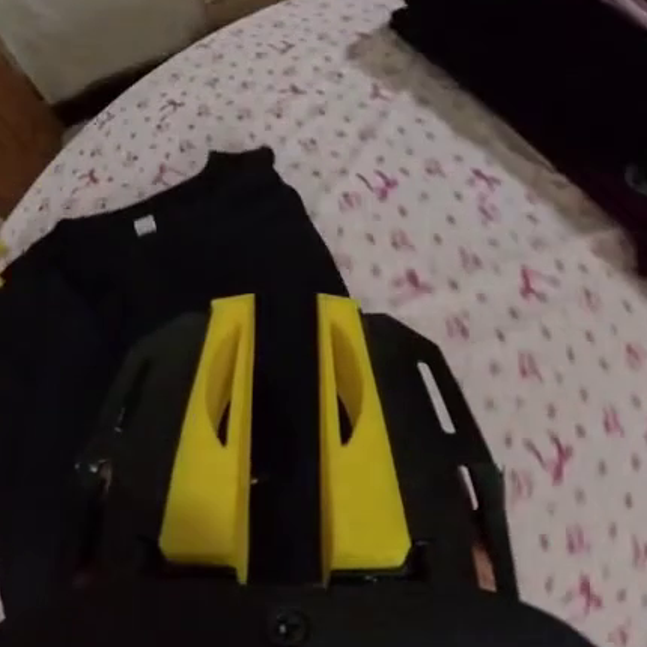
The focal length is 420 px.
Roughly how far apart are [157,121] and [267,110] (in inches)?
5.39

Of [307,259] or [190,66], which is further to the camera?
[190,66]

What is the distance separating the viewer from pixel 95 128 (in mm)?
448

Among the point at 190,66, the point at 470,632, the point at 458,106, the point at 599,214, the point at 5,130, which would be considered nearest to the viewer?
the point at 470,632

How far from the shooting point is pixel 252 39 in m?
0.488

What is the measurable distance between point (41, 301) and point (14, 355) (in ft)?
0.191

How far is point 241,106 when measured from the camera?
0.432 metres

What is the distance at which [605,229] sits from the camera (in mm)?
335

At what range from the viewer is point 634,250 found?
323mm

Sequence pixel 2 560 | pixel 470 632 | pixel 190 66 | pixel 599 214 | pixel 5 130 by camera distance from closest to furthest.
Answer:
1. pixel 470 632
2. pixel 2 560
3. pixel 599 214
4. pixel 190 66
5. pixel 5 130

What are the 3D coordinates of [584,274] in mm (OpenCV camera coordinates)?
(224, -39, 322)

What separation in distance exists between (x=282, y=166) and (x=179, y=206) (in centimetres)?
10.7

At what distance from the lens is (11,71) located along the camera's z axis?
4.717 ft

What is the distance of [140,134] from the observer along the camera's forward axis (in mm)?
433

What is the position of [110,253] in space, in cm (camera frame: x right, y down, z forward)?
(-19.9, -6.5, 35.8)

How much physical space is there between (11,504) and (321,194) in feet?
1.270

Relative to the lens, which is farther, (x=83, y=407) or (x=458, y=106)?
(x=458, y=106)

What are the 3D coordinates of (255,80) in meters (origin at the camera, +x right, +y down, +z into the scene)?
(-0.078, -0.291, 0.449)

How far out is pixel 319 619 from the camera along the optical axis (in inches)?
1.90

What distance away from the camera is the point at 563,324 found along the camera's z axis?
30.8cm

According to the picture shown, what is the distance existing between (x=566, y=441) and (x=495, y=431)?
56 millimetres

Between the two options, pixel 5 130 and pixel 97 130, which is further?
pixel 5 130

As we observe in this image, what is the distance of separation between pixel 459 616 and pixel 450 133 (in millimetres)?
426
